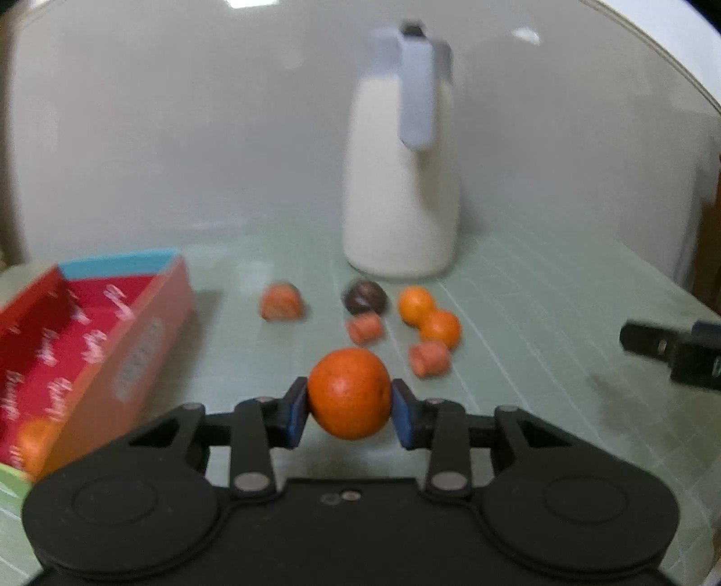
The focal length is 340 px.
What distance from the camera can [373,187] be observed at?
0.305 metres

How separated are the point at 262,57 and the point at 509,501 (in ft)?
1.761

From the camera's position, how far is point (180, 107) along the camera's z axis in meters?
0.391

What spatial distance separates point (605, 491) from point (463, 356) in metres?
0.195

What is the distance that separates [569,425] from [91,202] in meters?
0.695

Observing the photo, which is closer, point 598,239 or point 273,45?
point 273,45

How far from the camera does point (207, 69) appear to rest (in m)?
0.370

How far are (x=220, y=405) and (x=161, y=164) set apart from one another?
42.7 cm

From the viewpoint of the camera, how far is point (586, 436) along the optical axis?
16.1 centimetres

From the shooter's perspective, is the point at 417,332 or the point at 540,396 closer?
the point at 540,396

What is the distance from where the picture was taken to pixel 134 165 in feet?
1.372

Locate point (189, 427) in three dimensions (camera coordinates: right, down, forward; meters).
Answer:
(-0.045, 0.034, 0.081)

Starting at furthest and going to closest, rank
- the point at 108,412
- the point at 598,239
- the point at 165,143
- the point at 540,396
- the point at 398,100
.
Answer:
the point at 598,239
the point at 165,143
the point at 398,100
the point at 540,396
the point at 108,412

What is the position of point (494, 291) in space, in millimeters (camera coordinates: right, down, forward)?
(151, -15, 333)

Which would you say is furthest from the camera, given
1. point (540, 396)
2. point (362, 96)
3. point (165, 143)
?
point (165, 143)

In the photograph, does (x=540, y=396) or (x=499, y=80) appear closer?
(x=540, y=396)

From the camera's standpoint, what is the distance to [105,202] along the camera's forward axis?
0.435m

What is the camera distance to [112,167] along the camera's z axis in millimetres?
412

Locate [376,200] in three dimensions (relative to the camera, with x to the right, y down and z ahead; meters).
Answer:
(0.023, -0.101, 0.310)

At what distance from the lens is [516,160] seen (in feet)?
1.586

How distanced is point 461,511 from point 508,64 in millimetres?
608

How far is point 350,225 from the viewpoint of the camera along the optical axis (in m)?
0.349

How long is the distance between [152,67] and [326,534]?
590 mm
